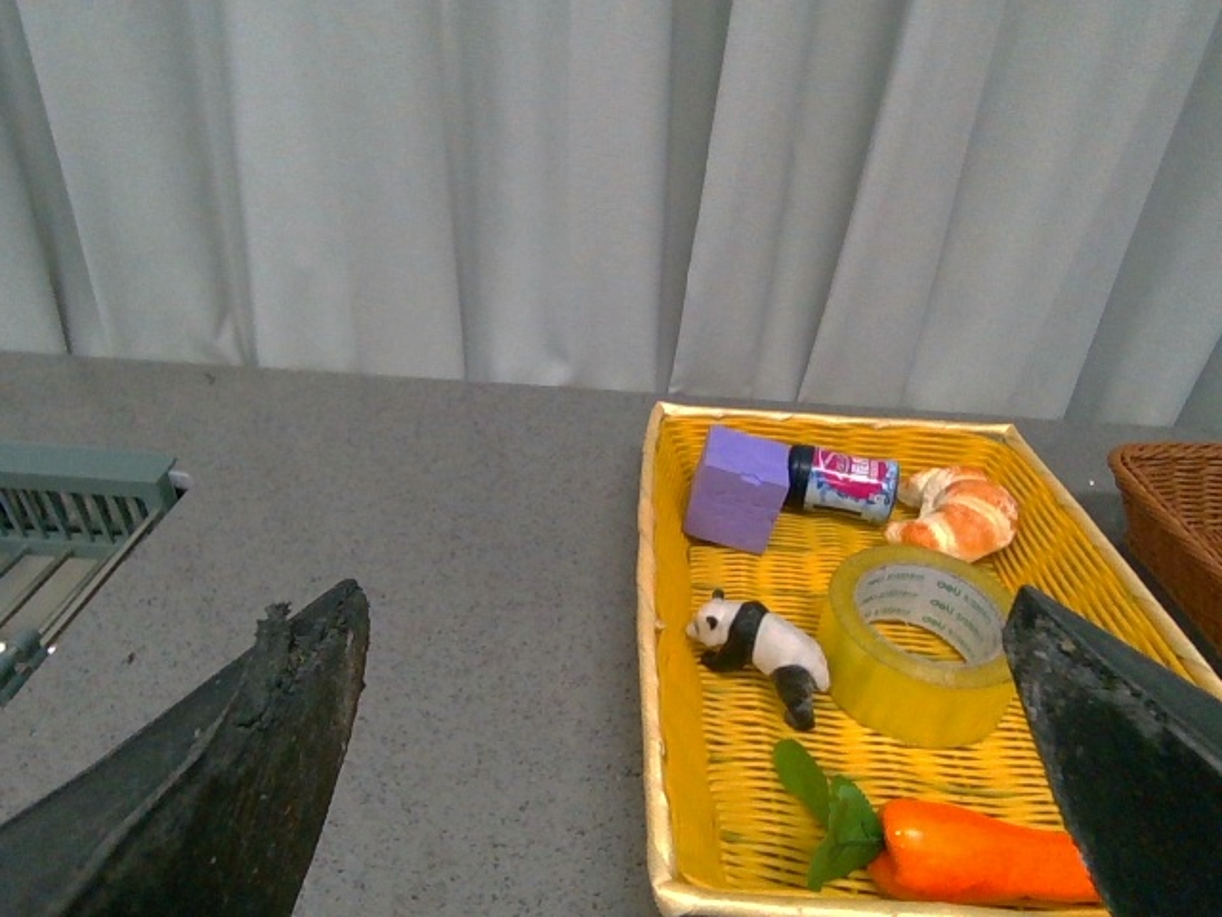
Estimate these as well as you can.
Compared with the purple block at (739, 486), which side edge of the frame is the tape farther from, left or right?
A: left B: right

A: left

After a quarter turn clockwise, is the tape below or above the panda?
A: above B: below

B: below

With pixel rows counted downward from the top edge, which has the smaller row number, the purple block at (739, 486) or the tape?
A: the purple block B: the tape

A: the purple block

